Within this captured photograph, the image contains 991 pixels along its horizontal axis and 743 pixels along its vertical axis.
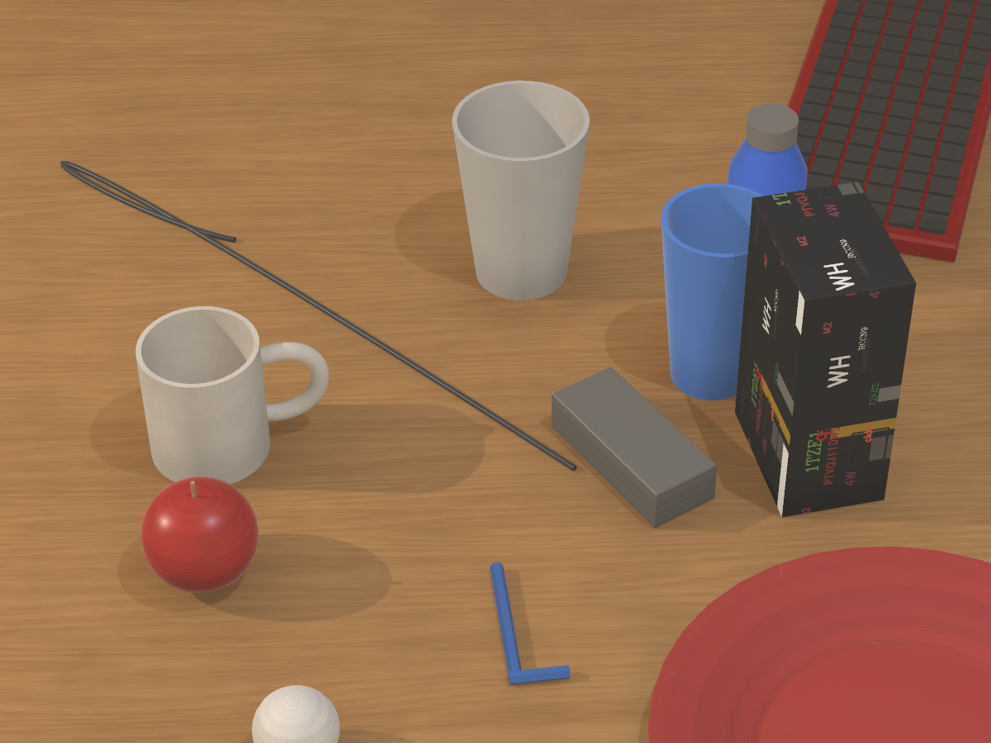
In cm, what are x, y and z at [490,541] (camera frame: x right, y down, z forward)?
(-0.3, 9.2, 121.9)

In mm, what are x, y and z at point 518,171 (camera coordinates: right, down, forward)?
(13, -115, 1290)

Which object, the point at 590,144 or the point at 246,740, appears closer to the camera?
the point at 246,740

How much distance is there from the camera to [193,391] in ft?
3.947

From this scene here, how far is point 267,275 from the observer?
138.6 cm

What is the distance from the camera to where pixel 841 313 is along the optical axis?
113.6cm

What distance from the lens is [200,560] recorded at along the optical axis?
45.55 inches

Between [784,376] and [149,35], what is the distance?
24.47 inches

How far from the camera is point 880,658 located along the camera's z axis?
1.148m

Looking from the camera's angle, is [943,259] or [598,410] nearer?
[598,410]

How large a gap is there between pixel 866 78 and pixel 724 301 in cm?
34.1

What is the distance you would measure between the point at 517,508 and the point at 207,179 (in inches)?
14.29

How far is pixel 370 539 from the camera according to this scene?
4.005 ft

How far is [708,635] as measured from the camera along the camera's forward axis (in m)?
1.142

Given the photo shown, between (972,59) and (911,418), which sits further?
(972,59)

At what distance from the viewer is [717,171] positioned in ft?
4.806

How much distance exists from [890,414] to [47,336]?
1.661ft
